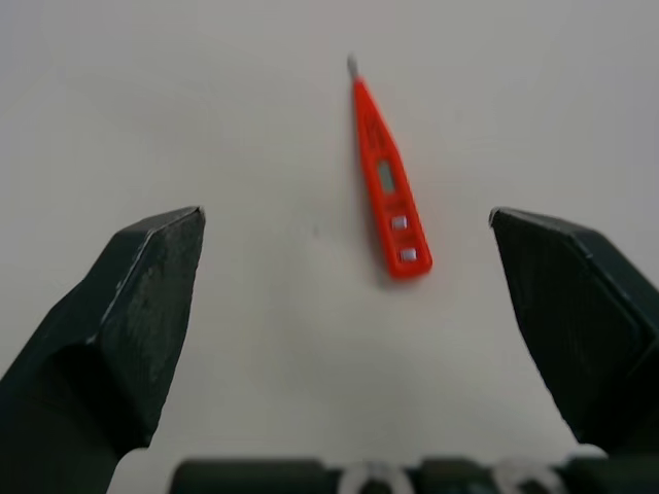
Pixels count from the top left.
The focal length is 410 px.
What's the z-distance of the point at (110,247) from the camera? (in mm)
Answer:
Approximately 67 millimeters
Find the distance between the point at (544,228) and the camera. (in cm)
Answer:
Approximately 7.6 centimeters
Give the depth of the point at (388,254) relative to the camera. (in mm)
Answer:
Approximately 151 millimeters
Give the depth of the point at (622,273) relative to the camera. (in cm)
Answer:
Approximately 6.2 centimeters
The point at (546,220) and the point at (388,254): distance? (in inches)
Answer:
Approximately 3.0 inches
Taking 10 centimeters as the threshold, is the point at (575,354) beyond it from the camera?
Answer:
No
